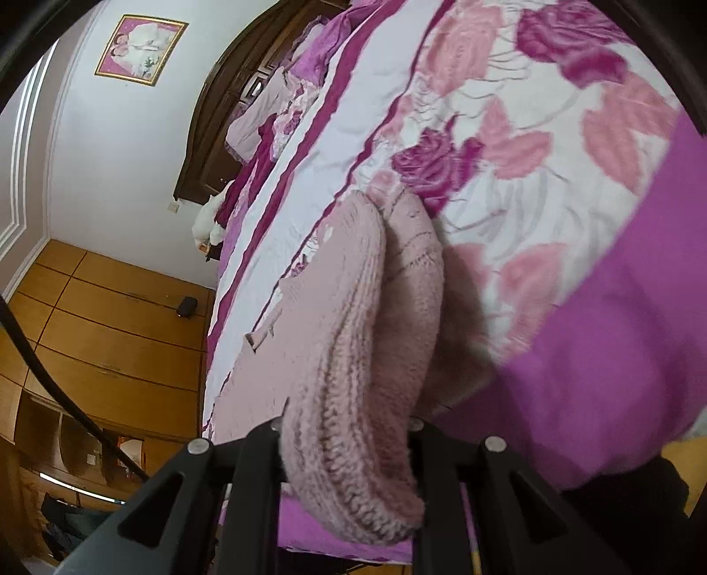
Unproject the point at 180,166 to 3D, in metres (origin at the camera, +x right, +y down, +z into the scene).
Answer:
(-1.290, -1.083, 1.689)

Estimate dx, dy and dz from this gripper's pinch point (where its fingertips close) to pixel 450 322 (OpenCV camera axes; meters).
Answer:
(0.059, -0.025, 0.012)

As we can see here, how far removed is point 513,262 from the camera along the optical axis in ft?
0.376

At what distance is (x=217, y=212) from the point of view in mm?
1771

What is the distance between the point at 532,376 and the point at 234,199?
71.98 inches

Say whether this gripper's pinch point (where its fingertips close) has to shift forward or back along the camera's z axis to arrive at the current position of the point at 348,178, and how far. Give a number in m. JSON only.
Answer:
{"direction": "forward", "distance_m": 0.160}

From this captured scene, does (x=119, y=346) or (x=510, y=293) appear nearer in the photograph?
(x=510, y=293)

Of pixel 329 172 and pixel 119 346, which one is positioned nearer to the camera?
pixel 329 172

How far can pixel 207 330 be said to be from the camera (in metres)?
2.307

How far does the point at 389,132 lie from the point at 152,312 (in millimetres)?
2550

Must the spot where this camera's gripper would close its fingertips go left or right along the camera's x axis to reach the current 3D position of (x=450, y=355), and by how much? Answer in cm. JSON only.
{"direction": "right", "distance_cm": 5.8}

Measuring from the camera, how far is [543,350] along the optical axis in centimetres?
9.0

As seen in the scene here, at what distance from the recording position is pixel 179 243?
219.8 centimetres

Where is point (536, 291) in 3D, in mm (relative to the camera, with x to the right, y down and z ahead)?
(88, -5, 99)

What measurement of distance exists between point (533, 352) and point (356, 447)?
0.085 meters

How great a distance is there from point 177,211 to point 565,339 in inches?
100.73

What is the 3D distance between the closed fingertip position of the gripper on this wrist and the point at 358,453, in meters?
0.064

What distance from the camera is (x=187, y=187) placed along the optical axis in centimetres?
180.4

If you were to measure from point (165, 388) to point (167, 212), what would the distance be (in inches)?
58.70

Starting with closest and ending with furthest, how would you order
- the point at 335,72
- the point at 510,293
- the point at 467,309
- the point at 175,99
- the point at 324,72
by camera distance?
the point at 510,293, the point at 467,309, the point at 335,72, the point at 324,72, the point at 175,99

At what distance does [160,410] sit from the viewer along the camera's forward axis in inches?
62.87

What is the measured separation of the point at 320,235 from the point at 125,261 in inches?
113.66

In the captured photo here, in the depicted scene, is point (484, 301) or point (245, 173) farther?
point (245, 173)

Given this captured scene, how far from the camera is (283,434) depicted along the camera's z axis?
7.3 centimetres

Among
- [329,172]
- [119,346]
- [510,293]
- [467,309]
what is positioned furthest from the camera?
[119,346]

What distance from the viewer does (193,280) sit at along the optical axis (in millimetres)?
2552

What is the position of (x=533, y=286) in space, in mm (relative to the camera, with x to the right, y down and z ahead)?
(87, -7, 101)
